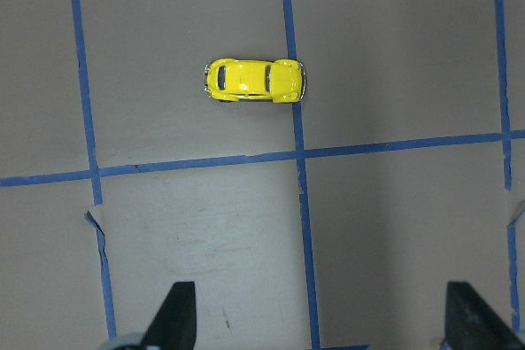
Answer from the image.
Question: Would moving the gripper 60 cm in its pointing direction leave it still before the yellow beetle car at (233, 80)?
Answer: no

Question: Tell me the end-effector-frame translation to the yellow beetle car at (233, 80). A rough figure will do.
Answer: The gripper should go 7 cm to the left, 10 cm up and 30 cm forward.

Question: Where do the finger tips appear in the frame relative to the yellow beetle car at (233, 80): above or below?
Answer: The finger tips appear below the yellow beetle car at (233, 80) in the frame.

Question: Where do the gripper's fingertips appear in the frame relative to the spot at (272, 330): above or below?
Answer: In the frame, the gripper's fingertips are above the spot at (272, 330).

